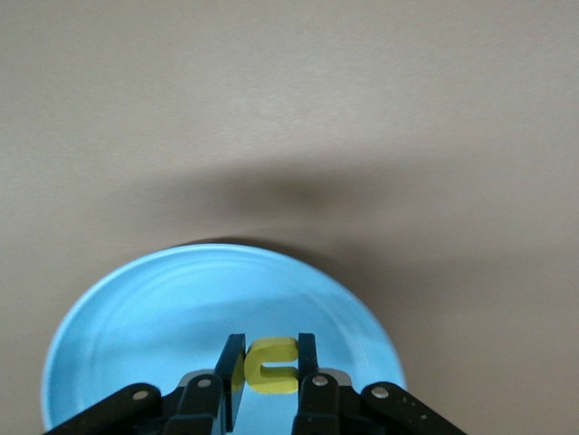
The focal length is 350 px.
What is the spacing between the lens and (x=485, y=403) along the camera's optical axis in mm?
221

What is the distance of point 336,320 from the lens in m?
0.198

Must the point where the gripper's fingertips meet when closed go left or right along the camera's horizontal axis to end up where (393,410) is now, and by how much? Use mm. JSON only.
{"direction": "right", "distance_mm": 40}

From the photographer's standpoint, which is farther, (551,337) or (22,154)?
(551,337)

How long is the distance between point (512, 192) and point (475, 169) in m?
0.026

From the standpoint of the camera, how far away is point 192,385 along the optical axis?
11.6 centimetres

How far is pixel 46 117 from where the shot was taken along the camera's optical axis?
187 millimetres

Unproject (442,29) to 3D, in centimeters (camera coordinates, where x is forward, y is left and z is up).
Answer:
(17.8, -7.7, 9.8)

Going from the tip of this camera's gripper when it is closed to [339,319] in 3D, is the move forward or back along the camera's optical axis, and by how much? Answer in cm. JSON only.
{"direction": "forward", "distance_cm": 3.2}

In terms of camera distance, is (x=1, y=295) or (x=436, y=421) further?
(x=1, y=295)

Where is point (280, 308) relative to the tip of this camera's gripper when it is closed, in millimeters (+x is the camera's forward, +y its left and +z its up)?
(35, -4, 13)

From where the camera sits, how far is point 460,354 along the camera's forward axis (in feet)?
0.704

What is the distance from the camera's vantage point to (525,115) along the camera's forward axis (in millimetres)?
187

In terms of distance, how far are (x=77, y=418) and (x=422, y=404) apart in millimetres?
100

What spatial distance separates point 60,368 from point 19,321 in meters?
0.049

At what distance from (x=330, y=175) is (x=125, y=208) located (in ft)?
0.383

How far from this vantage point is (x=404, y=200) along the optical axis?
0.196 metres

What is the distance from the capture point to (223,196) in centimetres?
19.5

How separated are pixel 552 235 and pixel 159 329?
233 mm

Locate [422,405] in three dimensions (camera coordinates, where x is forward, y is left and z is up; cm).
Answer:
(10.3, -3.9, -5.5)

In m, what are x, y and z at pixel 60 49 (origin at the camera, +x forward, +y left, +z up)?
(0.180, 0.120, 0.089)

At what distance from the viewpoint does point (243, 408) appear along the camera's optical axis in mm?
215

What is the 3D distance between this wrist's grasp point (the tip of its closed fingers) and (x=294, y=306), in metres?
0.039

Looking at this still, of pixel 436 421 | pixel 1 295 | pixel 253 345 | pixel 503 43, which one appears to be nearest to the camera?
pixel 436 421

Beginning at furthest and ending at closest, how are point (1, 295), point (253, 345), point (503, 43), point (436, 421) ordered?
point (1, 295) → point (503, 43) → point (253, 345) → point (436, 421)

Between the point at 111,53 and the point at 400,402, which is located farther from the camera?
the point at 111,53

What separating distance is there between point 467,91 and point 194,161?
0.493ft
